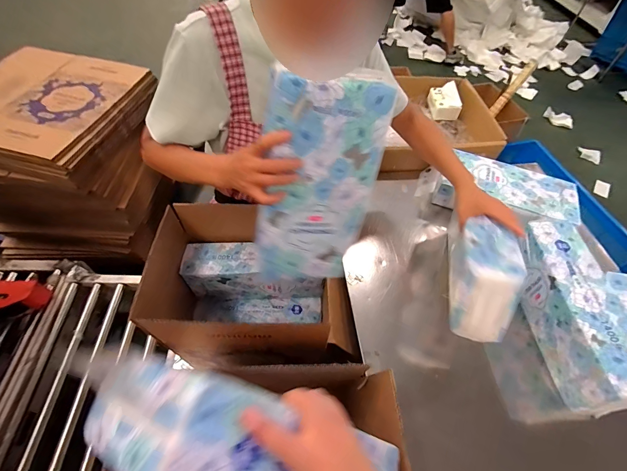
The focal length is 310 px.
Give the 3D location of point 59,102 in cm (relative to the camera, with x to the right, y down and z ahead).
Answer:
(-95.8, -50.0, 117.6)

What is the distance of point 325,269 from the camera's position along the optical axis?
57.0cm

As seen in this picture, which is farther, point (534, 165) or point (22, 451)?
point (534, 165)

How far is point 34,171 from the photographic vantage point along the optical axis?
1.055 m

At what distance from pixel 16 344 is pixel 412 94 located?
1.602m

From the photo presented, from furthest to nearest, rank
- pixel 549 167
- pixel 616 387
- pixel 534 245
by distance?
pixel 549 167 → pixel 534 245 → pixel 616 387

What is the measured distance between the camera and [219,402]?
0.826 feet

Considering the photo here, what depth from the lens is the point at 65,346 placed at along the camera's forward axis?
95.9cm

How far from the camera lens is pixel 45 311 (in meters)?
0.983

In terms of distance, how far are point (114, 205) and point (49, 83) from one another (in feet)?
1.848

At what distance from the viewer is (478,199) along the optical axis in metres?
0.636

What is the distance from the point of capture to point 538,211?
2.640 ft

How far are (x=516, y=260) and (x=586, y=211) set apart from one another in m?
1.197

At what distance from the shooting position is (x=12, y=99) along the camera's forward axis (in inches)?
46.93

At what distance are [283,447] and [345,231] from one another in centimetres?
33.5

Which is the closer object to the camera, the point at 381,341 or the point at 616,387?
the point at 616,387

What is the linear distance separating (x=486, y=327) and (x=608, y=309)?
0.768ft

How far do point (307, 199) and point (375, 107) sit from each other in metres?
0.159

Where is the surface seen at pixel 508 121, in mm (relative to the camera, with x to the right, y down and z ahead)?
(1027, -600, 1641)

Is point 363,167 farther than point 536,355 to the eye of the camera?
No

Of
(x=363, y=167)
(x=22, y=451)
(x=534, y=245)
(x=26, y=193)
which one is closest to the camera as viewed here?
(x=363, y=167)

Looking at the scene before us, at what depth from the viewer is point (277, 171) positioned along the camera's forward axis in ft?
1.436

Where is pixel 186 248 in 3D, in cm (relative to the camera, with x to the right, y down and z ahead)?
(-31.6, 3.1, 77.6)
